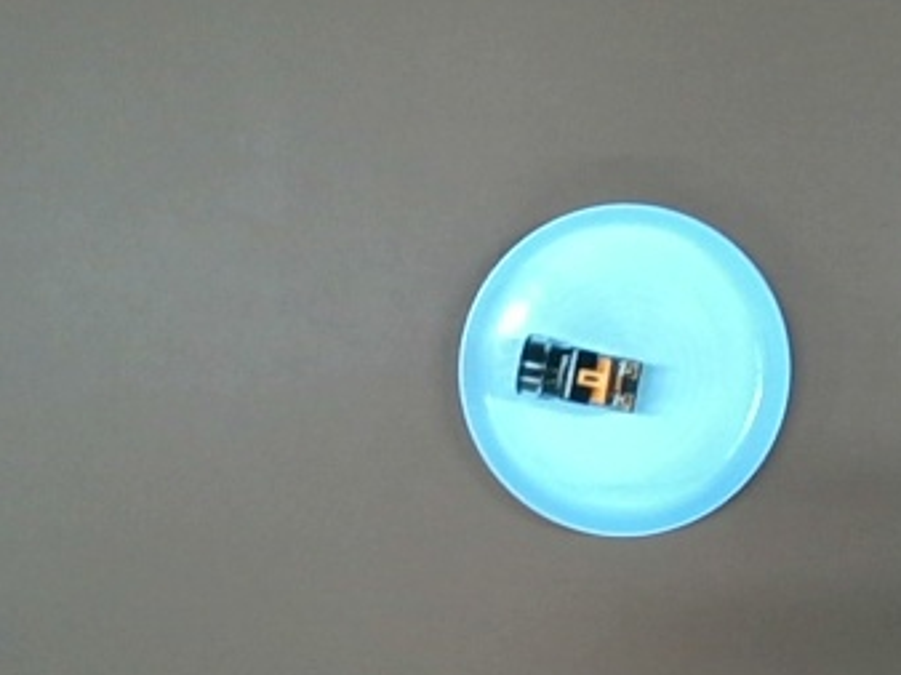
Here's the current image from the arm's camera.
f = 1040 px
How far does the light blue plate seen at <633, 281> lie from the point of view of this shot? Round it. Approximately 23 inches.
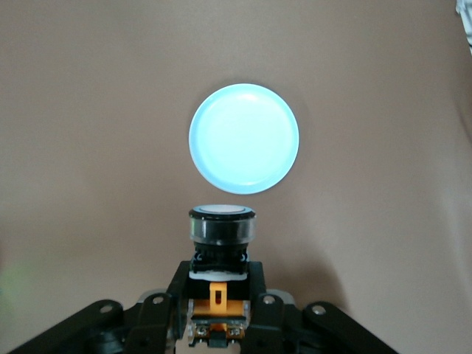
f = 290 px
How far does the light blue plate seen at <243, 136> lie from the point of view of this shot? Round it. Approximately 20 inches.
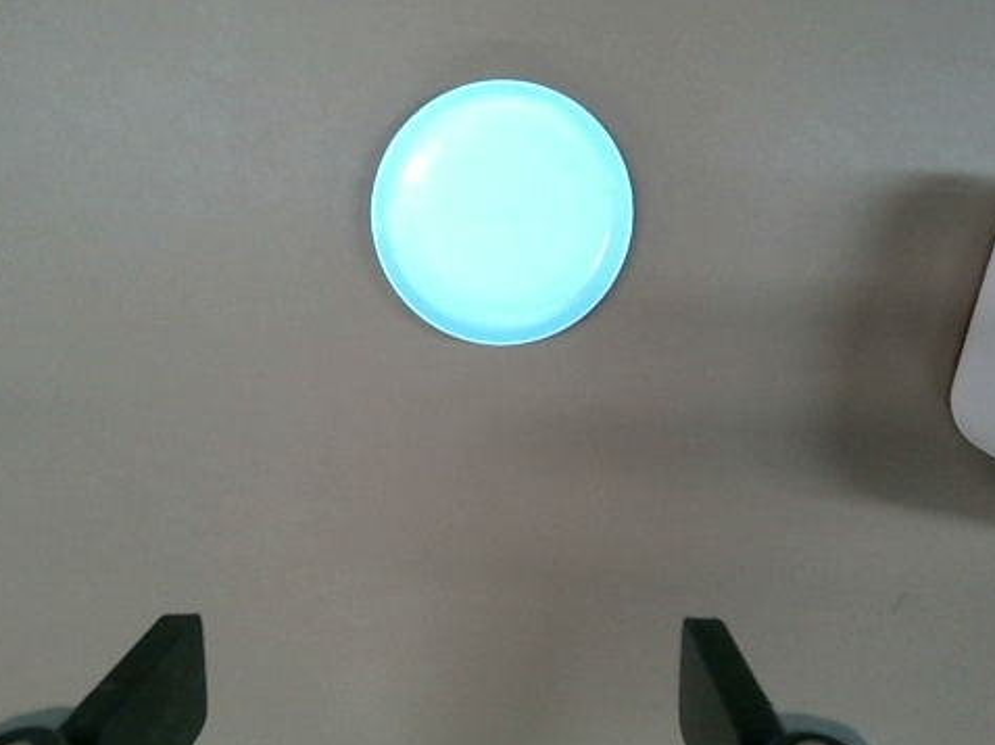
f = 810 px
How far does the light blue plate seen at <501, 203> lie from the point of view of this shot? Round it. Approximately 23 inches.
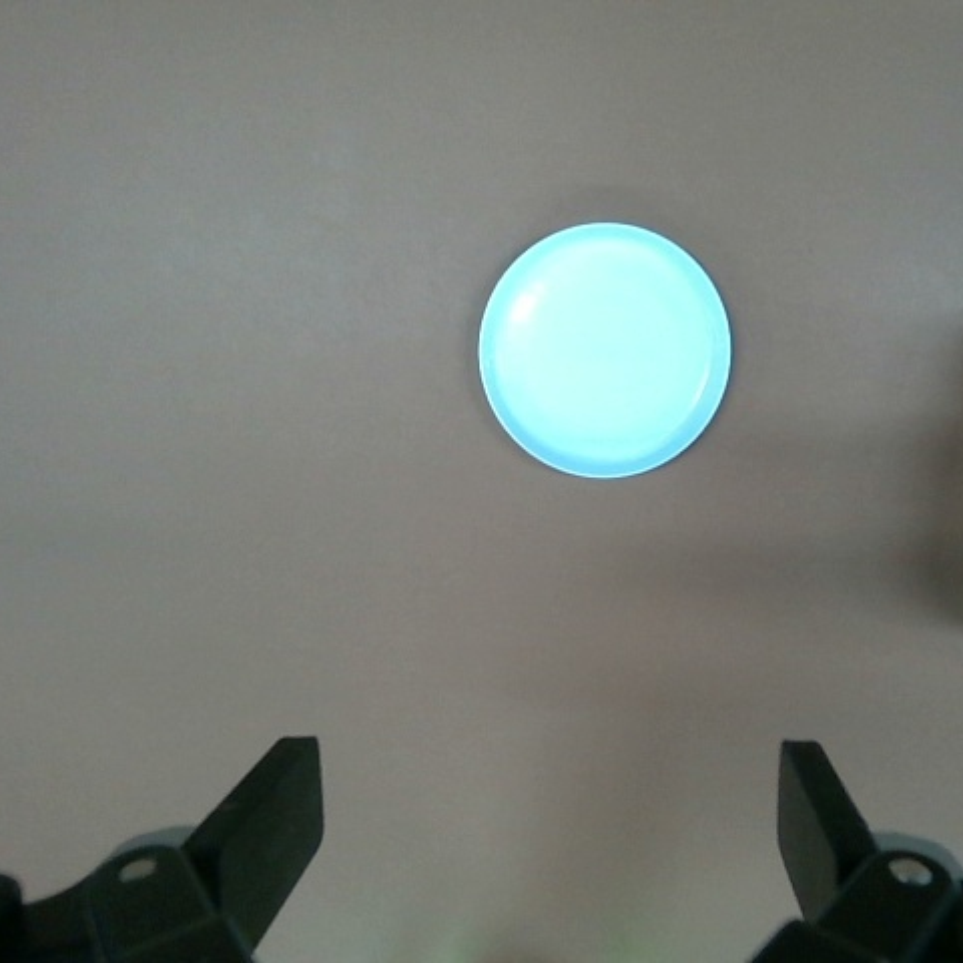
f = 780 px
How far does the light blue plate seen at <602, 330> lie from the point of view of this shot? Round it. Approximately 23 inches.
